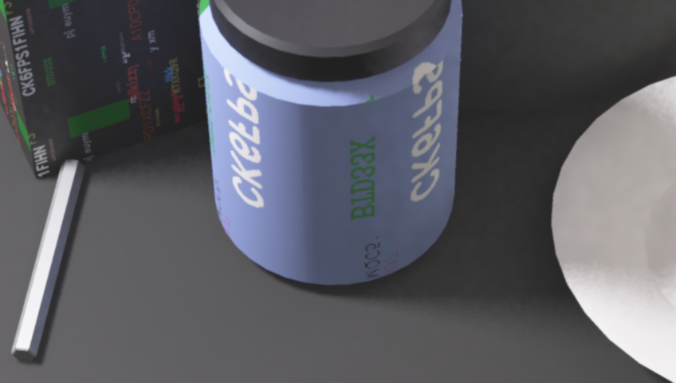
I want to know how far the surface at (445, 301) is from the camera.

It's roughly 728 mm from the lens.

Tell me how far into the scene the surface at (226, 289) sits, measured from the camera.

About 732 mm from the camera.

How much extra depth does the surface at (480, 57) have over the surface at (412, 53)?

Approximately 102 mm.

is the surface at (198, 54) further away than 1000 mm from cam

Nope

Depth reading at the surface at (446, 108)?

About 690 mm from the camera.

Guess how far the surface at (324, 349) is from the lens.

716 mm, roughly.

